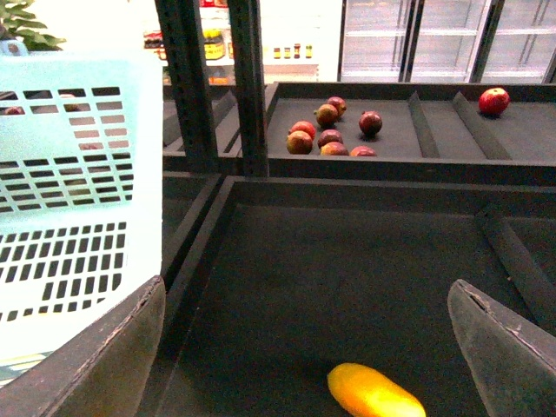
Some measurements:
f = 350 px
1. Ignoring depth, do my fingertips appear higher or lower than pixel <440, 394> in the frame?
higher
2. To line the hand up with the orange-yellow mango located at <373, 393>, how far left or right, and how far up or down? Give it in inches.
4.3 to the right, then 13.2 down
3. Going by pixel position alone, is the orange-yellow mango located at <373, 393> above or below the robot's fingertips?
below
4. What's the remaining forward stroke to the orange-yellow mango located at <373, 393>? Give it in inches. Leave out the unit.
7.1
